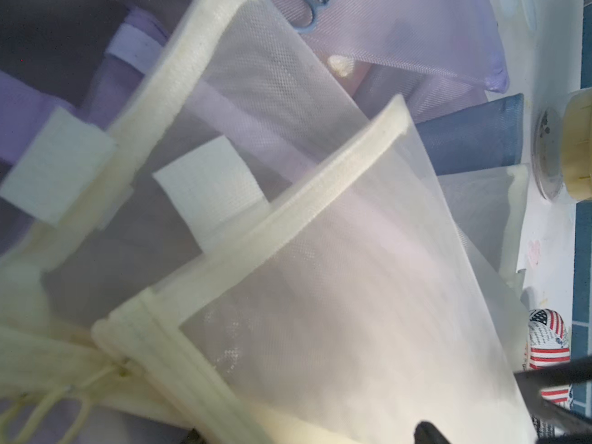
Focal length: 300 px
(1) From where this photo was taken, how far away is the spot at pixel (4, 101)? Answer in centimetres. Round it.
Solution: The camera is 9 centimetres from the spot at pixel (4, 101).
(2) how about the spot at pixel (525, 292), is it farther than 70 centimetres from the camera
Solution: No.
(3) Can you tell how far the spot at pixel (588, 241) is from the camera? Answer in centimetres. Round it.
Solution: 45 centimetres.
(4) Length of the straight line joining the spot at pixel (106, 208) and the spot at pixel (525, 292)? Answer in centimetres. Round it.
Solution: Best guess: 38 centimetres.
